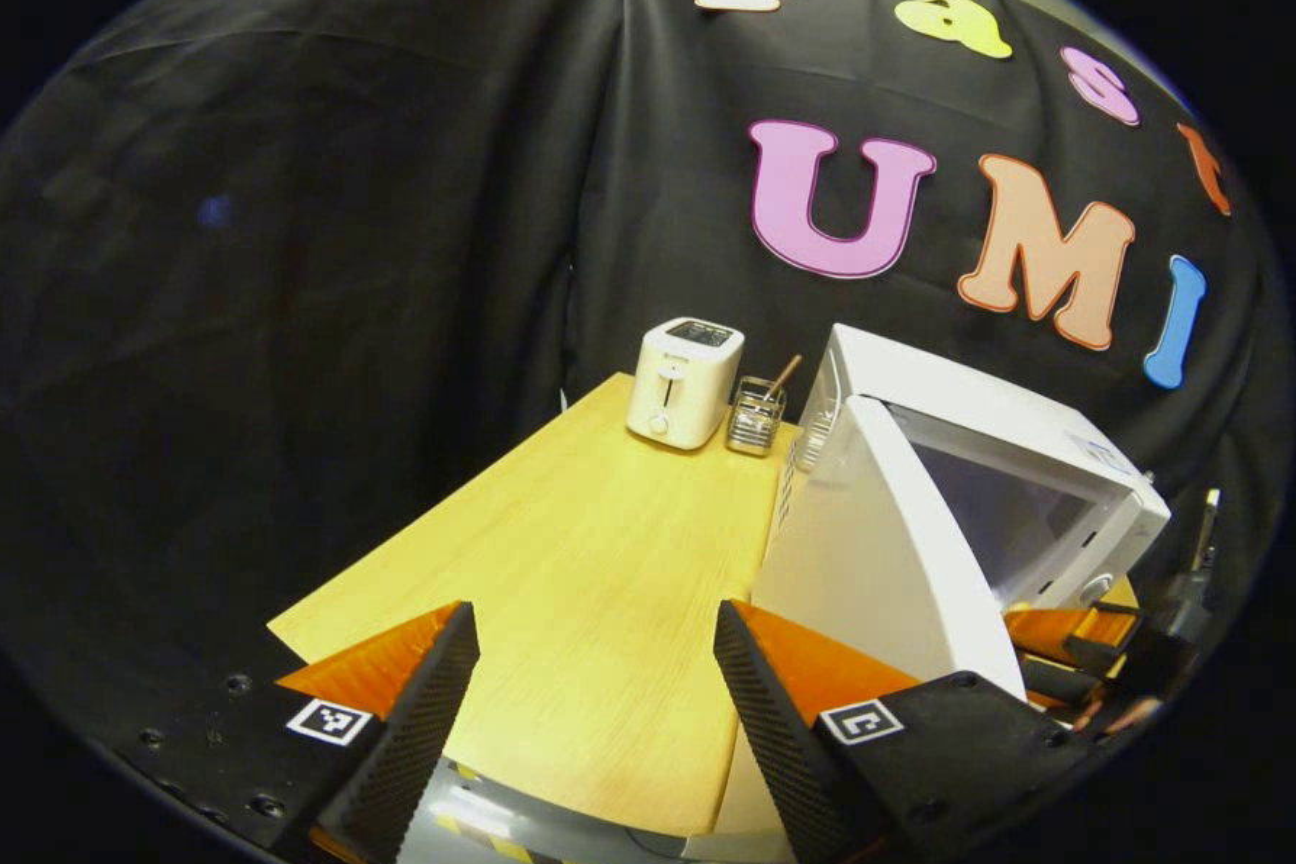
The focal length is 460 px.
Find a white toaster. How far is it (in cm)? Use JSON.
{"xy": [686, 383], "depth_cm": 59.4}
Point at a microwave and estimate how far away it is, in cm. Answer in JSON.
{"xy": [976, 421], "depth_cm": 27.2}
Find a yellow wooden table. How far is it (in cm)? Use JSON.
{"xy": [571, 558], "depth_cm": 41.5}
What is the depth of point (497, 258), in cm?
71.8
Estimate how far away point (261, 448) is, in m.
0.413
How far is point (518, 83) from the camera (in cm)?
55.7
